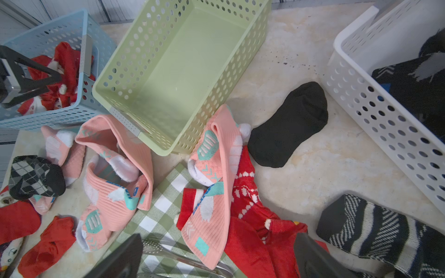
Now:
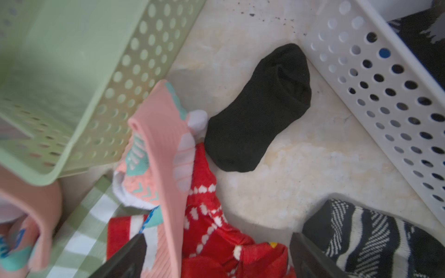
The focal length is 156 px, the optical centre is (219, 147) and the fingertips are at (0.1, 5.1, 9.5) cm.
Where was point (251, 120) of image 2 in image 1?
[282, 131]
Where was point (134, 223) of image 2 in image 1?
[198, 193]
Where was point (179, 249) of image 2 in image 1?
[229, 211]
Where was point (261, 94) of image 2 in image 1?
[289, 115]
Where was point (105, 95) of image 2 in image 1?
[198, 111]
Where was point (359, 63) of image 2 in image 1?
[358, 95]
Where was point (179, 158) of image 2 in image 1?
[233, 150]
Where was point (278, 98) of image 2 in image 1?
[302, 117]
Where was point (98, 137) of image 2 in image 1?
[188, 134]
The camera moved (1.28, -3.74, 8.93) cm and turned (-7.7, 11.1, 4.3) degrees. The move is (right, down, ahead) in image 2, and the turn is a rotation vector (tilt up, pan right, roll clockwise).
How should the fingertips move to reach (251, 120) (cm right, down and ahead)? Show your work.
Match in image 1: (282, 131)
Lens distortion: small
With the camera's turn undone = (282, 131) rotated by (7.7, -11.1, -4.3) degrees = (248, 107)
Parallax in y = 107 - 120 = -13 px
Pixels from centre = 107 - 147 = -40 px
Depth = (focal length * move down - pixels from centre * move ahead) / parallax = (156 * (-3.74) - (-40) * 8.93) / (-13) = (-583.44 - (-357.2)) / (-13) = -226.24 / (-13) = 17.4 cm
Right of the camera ~ 3.6 cm
Down from the camera ~ -2.8 cm
Offset = (right, down, depth) - fingertips = (3.6, -2.8, 17.4) - (0.1, 5.1, 9.5) = (3.5, -7.9, 7.9) cm
Would closing now pinch that exact spot? no
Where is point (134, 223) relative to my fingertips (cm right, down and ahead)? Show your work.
Match in image 1: (198, 193)
Lens distortion: small
With the camera's turn undone = (198, 193) rotated by (7.7, -11.1, -4.3) degrees = (170, 175)
Parallax in y = 175 - 223 = -48 px
Pixels from centre = 175 - 147 = 28 px
Depth = (focal length * move down - pixels from centre * move ahead) / parallax = (156 * (-3.74) - 28 * 8.93) / (-48) = (-583.44 - 250.04) / (-48) = -833.48 / (-48) = 17.4 cm
Right of the camera ~ -9.5 cm
Down from the camera ~ 7.9 cm
Offset = (right, down, depth) - fingertips = (-9.5, 7.9, 17.4) - (0.1, 5.1, 9.5) = (-9.6, 2.8, 7.9) cm
Would closing now pinch that exact spot? no
